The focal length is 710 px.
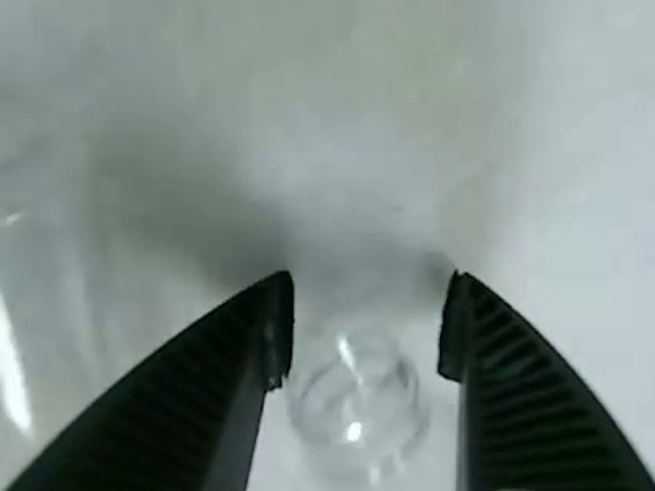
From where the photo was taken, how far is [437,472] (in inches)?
6.11

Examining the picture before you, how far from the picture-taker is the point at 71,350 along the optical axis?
0.442 ft

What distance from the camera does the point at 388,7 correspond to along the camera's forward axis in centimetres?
11.6

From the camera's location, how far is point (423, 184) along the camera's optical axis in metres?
0.129

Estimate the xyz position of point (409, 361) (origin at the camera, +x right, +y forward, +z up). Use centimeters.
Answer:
(1.7, 14.4, -2.4)

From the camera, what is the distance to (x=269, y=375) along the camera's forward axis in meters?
0.122

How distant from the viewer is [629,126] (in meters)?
0.129

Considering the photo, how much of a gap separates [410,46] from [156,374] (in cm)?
6.7

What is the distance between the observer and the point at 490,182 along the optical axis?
13.1 centimetres

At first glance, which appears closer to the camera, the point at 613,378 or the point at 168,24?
the point at 168,24

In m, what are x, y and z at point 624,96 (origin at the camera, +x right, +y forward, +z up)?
(0.054, 0.126, 0.027)

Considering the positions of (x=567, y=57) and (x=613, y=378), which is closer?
(x=567, y=57)

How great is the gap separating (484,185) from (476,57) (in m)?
0.024

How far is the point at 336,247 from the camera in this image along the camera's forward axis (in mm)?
131

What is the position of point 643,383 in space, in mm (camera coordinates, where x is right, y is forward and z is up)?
(68, 152, -30)

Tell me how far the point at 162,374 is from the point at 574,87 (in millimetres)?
85

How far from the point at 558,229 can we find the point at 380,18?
2.10 inches

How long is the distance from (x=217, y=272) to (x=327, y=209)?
2.3 centimetres

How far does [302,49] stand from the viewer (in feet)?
0.387

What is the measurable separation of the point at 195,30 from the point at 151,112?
0.051 ft
